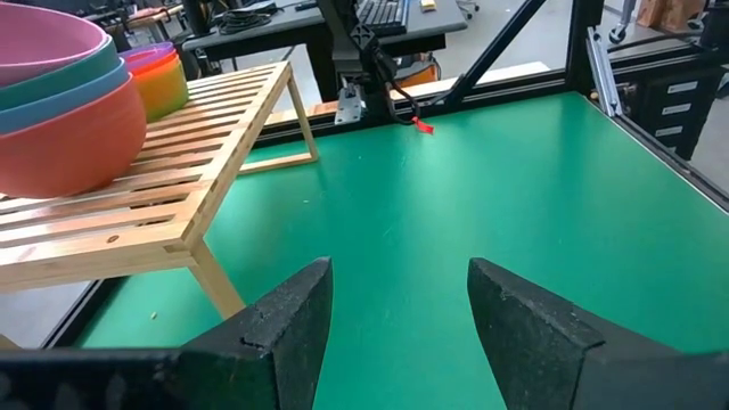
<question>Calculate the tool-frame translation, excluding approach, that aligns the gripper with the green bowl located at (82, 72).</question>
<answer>left by 21.6 cm; up by 5.8 cm</answer>
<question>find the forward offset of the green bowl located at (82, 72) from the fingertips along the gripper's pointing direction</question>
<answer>approx. 18.3 cm</answer>
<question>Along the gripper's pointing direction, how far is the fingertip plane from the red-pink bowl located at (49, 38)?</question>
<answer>approx. 25.1 cm</answer>
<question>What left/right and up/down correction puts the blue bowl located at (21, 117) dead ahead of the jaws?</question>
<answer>left by 24.0 cm; up by 2.9 cm</answer>
